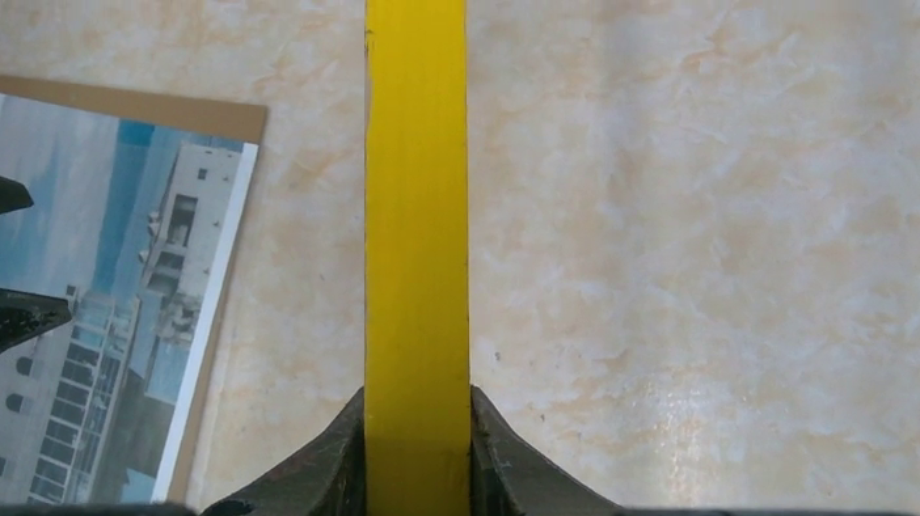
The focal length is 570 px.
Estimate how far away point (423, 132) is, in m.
0.11
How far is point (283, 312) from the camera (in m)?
0.47
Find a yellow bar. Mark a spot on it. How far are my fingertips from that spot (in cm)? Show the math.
Where the fingertips would meet: at (422, 396), depth ≈ 14.9 cm
Yellow bar: at (416, 177), depth ≈ 10.9 cm
Forward = object depth - fingertip depth = 10.9 - 14.9 = -4.0 cm
Right of the fingertips ≈ 0.0 cm
Down from the fingertips ≈ -4.8 cm
Straight-line distance = √(forward² + right² + down²) = √((-4.0)² + 0.0² + (-4.8)²) = 6.2 cm
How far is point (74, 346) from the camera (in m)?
0.51
